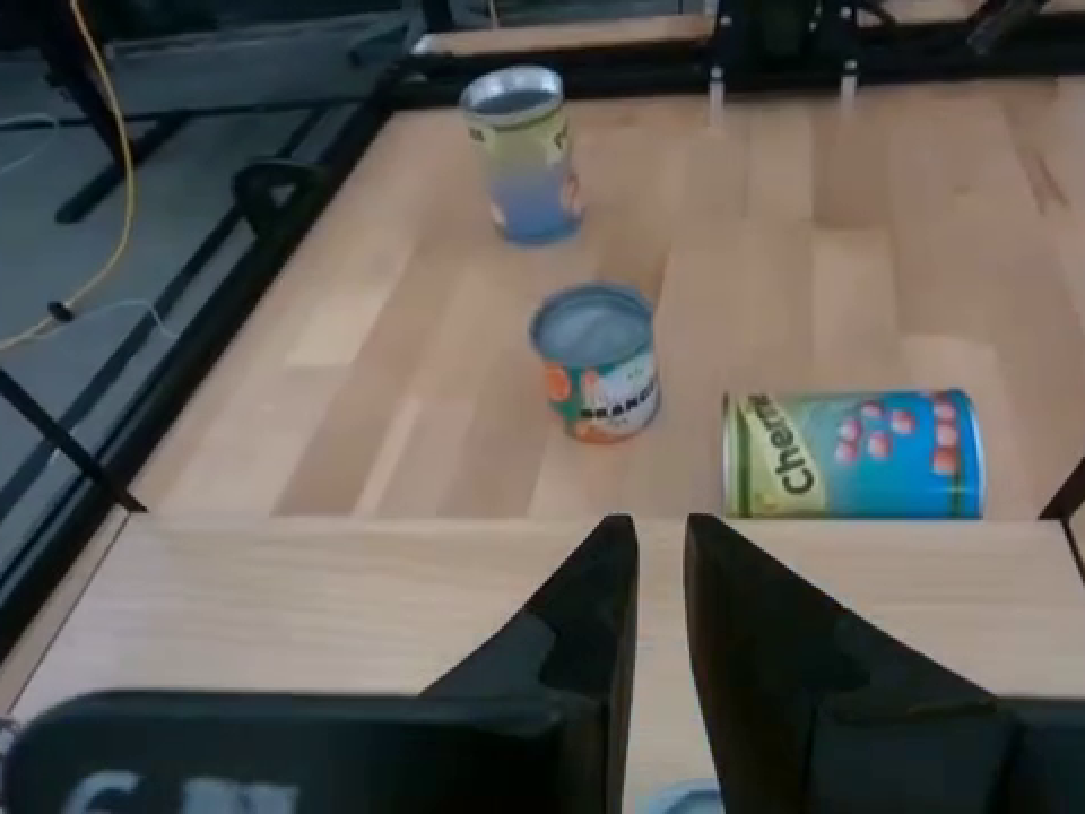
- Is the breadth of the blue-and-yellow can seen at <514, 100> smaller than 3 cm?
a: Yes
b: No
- b: No
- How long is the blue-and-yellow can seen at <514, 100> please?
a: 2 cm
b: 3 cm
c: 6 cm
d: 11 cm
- d: 11 cm
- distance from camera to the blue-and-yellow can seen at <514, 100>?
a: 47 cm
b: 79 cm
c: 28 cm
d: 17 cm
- a: 47 cm
